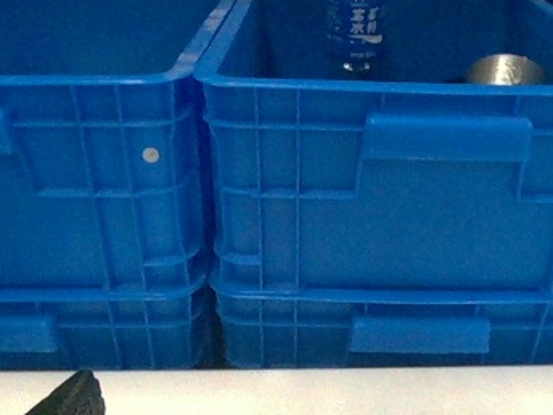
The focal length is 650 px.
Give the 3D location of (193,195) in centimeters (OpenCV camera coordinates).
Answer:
(-5.8, -0.8, 46.2)

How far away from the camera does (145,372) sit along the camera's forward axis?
476 millimetres

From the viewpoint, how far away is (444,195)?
0.43 metres

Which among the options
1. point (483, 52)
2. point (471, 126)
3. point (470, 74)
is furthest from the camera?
point (483, 52)

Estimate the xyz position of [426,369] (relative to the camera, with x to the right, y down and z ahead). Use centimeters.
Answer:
(11.1, 12.0, 47.1)

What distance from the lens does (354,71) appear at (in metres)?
0.73

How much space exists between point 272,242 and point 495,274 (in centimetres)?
16.3

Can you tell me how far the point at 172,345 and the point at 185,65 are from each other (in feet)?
0.68

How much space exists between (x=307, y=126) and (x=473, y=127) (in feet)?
0.33

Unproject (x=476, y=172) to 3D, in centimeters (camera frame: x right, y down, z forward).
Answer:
(13.1, -2.3, 42.1)

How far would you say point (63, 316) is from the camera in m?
0.48

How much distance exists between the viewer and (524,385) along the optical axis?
1.485 feet

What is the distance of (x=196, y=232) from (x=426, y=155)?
0.573 ft

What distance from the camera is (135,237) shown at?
0.45 metres

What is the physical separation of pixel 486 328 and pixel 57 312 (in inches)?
12.35

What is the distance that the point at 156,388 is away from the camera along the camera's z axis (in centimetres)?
46.1

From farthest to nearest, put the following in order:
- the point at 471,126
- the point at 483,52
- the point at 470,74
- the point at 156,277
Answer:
the point at 483,52 > the point at 470,74 > the point at 156,277 > the point at 471,126

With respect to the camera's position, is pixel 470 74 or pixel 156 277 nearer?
pixel 156 277

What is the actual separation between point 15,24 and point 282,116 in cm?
49.3

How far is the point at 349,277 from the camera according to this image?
46.7 centimetres

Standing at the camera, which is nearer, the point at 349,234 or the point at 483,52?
the point at 349,234

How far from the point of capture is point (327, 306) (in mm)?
477

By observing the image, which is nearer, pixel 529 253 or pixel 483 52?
pixel 529 253
